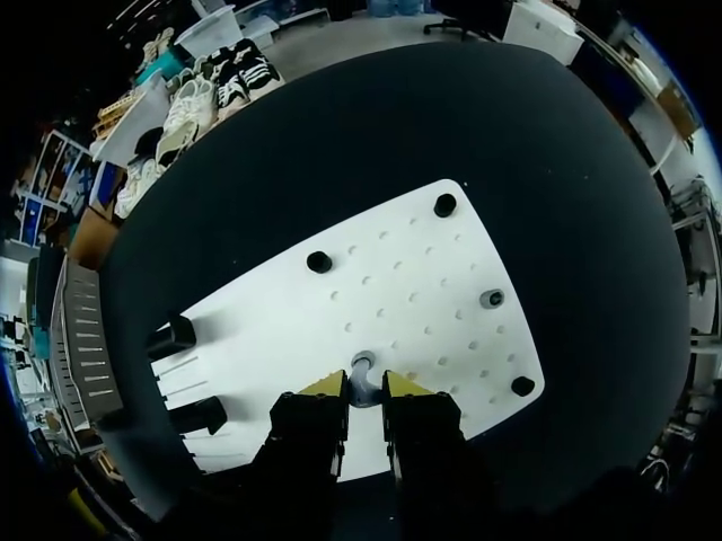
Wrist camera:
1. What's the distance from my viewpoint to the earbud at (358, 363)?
0.116 m
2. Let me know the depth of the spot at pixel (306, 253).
0.141 m
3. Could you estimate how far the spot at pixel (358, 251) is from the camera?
0.137 m
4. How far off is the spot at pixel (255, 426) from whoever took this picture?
0.132 m
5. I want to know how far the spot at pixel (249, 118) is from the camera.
0.176 m
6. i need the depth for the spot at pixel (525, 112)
0.146 m
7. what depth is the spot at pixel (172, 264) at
0.166 m
